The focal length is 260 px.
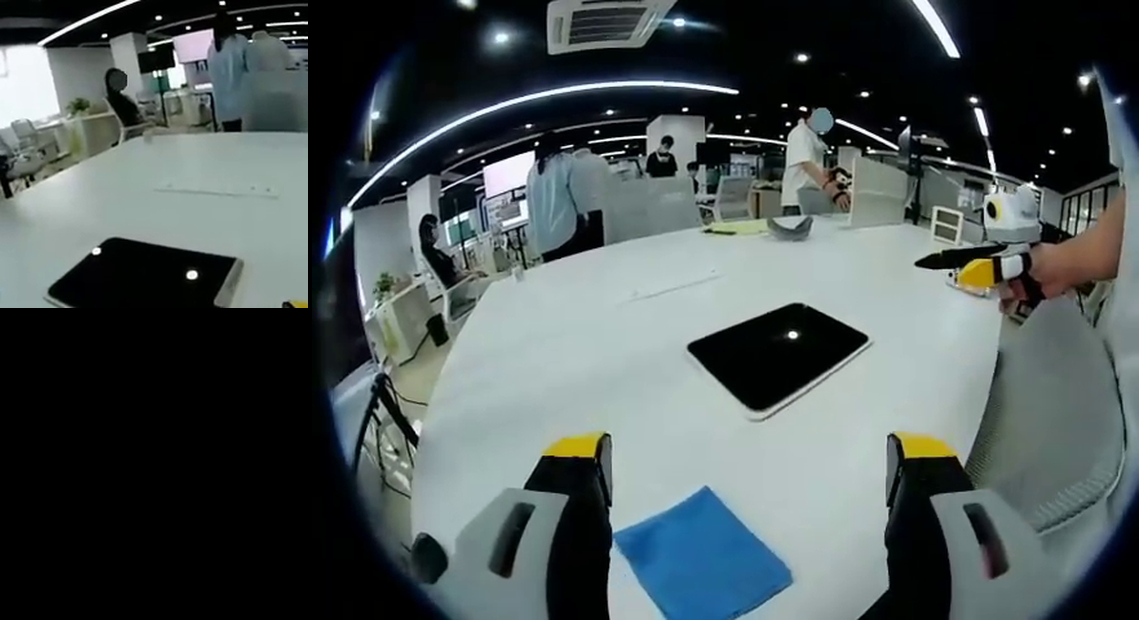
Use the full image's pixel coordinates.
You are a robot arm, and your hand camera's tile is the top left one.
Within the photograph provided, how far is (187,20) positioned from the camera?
5539 millimetres

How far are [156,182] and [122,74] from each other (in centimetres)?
226.2

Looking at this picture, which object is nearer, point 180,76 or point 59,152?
point 59,152

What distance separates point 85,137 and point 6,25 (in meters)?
2.682

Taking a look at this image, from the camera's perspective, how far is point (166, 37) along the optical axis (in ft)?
19.612

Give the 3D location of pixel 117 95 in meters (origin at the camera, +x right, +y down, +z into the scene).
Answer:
(-0.346, -0.585, 2.545)

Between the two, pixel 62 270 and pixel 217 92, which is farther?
pixel 217 92

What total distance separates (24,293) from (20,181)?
128.61 inches

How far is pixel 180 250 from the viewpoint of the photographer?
36.0 cm

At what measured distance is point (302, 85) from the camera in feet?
3.305

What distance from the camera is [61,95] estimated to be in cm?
550.8

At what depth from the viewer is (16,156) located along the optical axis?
338.0cm

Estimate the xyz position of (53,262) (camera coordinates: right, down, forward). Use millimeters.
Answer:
(-161, 174, 375)

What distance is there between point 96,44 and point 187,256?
667.3 cm

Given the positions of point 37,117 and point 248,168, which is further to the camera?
point 37,117

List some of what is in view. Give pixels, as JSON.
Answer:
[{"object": "mirror", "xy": [145, 293]}]

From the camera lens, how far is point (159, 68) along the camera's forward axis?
4.070 metres

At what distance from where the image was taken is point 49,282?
32.4 cm
